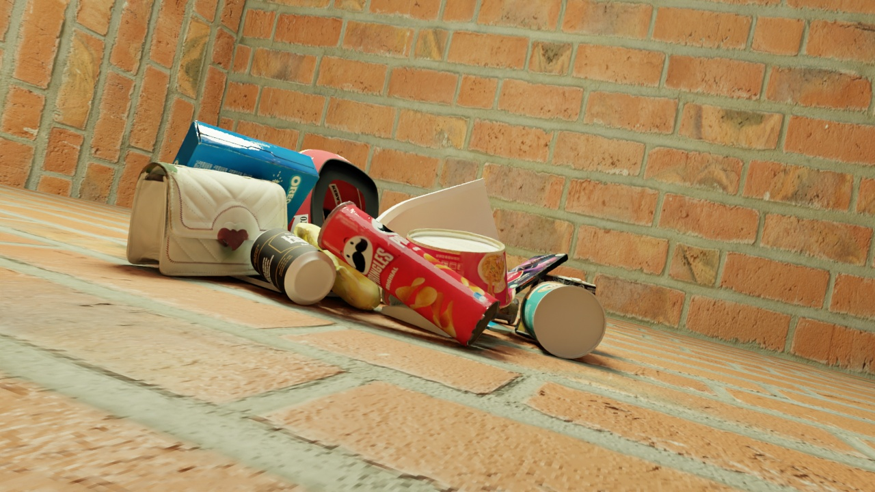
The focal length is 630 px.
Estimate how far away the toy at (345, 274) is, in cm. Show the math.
Edge pixels: (293, 227), (375, 308)
Real size ≈ 16.7 cm
Apparent size = √((375 - 293)² + (308 - 227)²) = 115 px
Depth = focal length · real size / apparent size = 630 · 16.7 / 115 = 91.5 cm
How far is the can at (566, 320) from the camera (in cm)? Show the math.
Edge pixels: (517, 326), (606, 325)
Real size ≈ 13.1 cm
Apparent size = √((606 - 517)² + (326 - 325)²) = 89 px
Depth = focal length · real size / apparent size = 630 · 13.1 / 89 = 92.7 cm
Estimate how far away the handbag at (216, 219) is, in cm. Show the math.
Edge pixels: (129, 222), (287, 222)
Real size ≈ 21.6 cm
Apparent size = 287 - 129 = 158 px
Depth = focal length · real size / apparent size = 630 · 21.6 / 158 = 86.1 cm
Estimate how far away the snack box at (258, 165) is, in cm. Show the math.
Edge pixels: (188, 129), (309, 192)
Real size ≈ 21.7 cm
Apparent size = √((309 - 188)² + (192 - 129)²) = 136 px
Depth = focal length · real size / apparent size = 630 · 21.7 / 136 = 100.5 cm
